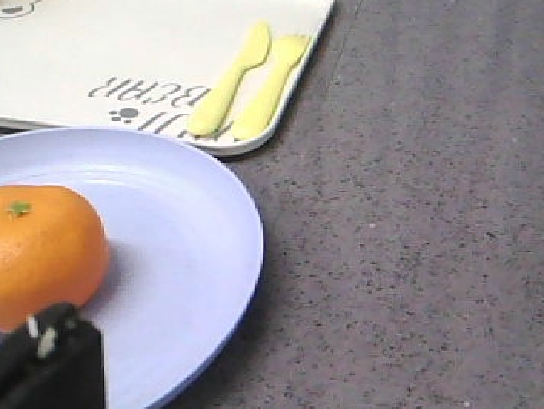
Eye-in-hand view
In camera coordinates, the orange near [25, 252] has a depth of 34.8 centimeters.
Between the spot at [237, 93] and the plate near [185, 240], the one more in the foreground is the plate near [185, 240].
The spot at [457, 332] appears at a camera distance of 37.2 centimeters.
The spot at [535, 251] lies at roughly 41.3 centimeters from the camera.
